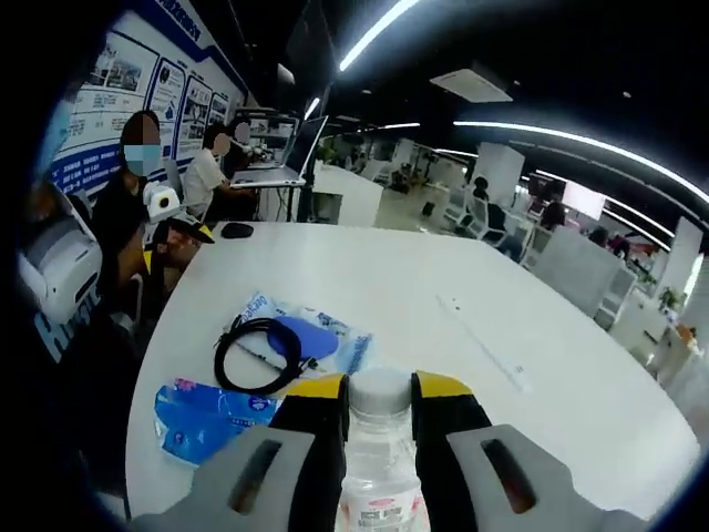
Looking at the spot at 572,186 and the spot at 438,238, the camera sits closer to the spot at 438,238.
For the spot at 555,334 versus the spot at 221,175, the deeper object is the spot at 221,175.
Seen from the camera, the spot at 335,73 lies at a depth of 52.6 cm.
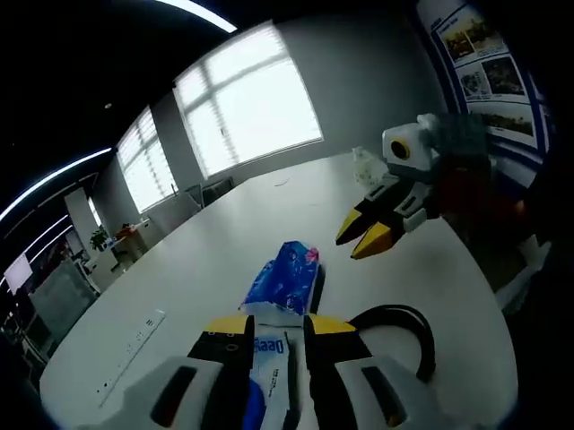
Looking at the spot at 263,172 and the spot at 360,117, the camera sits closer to the spot at 360,117.
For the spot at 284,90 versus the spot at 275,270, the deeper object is the spot at 284,90.
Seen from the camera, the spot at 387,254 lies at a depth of 28.2 cm.
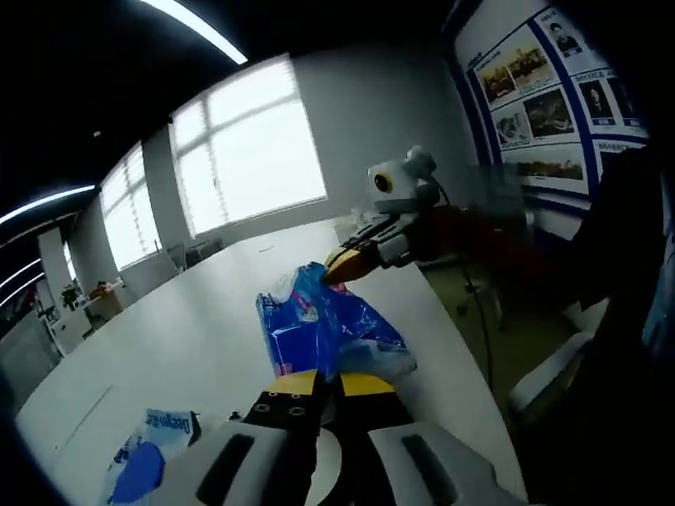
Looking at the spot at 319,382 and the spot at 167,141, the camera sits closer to the spot at 319,382.
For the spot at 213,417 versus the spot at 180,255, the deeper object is the spot at 180,255.
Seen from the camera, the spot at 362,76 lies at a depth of 159.9 cm.
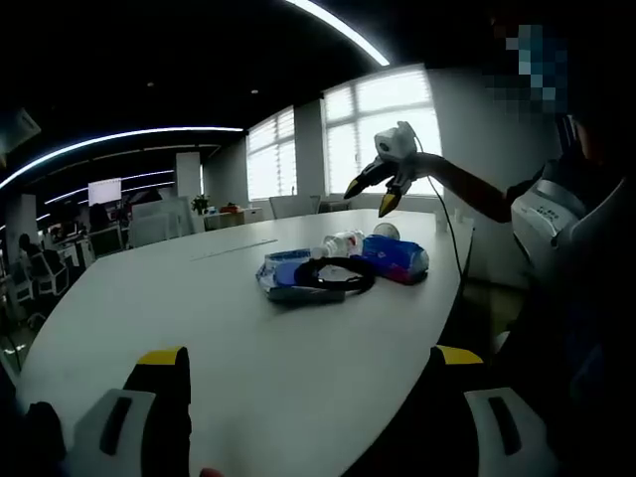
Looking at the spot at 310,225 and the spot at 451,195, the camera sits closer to the spot at 310,225.
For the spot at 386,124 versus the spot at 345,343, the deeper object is the spot at 386,124.
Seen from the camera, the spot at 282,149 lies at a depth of 367.8 cm.
